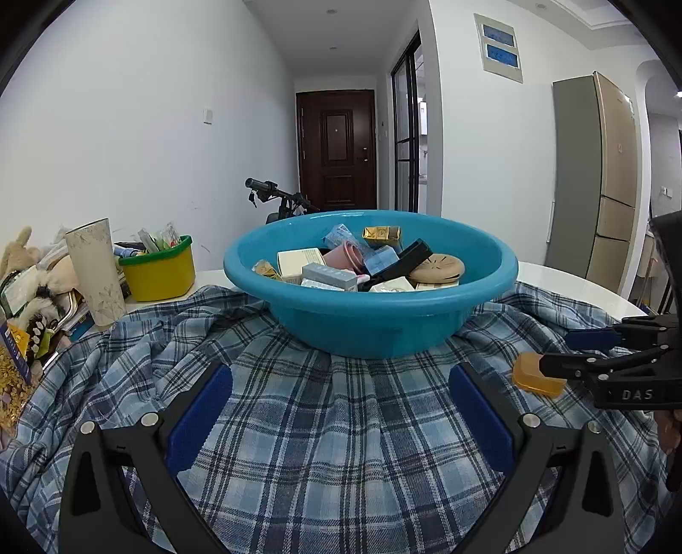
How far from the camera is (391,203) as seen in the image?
3.18 meters

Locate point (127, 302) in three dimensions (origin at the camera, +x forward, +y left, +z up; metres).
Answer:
(0.371, 0.399, -0.027)

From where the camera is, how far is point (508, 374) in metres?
0.21

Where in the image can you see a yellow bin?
[160,272]

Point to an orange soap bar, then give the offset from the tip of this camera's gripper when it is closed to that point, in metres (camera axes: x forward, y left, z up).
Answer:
[536, 377], offset (0.053, -0.183, -0.049)

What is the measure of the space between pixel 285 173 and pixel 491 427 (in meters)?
3.22

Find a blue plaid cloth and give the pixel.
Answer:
(324, 426)

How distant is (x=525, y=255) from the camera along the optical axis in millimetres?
1551

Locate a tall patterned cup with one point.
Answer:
(100,277)

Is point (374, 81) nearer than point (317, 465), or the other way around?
point (317, 465)

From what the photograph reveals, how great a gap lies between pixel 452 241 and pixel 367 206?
3849 millimetres

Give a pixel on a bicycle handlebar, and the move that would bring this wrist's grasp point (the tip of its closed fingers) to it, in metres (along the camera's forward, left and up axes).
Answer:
(273, 194), offset (0.778, 0.250, 0.383)

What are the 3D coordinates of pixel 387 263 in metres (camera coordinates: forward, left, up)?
(0.316, -0.057, 0.030)

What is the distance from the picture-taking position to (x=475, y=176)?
1.34 m

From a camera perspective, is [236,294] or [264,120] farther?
[264,120]

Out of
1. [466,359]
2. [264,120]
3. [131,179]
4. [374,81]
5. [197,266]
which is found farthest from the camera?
[374,81]

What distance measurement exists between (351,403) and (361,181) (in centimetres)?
404.5

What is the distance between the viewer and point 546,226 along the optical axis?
144.2 cm

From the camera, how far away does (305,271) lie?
0.29 metres

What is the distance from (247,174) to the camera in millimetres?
1634

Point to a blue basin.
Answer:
(371, 324)

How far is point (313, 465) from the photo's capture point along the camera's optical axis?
149 millimetres

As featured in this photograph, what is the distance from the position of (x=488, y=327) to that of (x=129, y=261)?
535 mm
